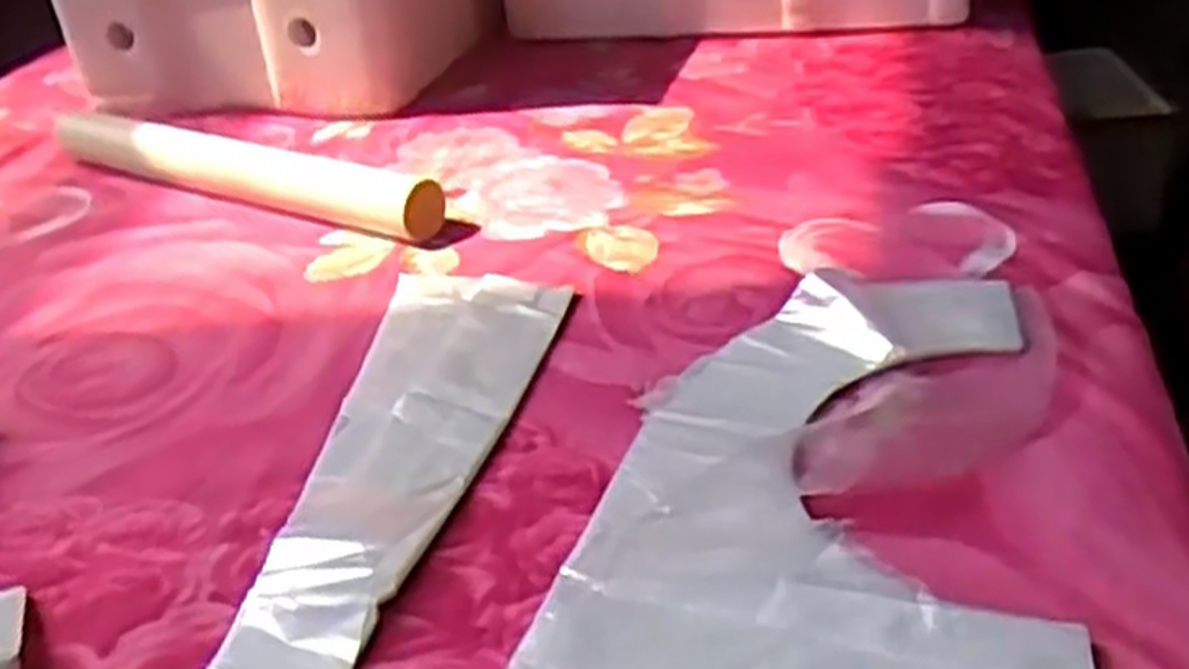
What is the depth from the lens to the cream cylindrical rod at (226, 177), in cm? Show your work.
Edges: (56, 133), (444, 217)
True size across the view: about 27.2 cm
Size in pixels = sqrt((444 - 56)^2 + (217 - 133)^2) = 397 px
Focal length: about 1190 px
Distance = focal length * true size / size in pixels = 1190 * 27.2 / 397 = 81.5 cm
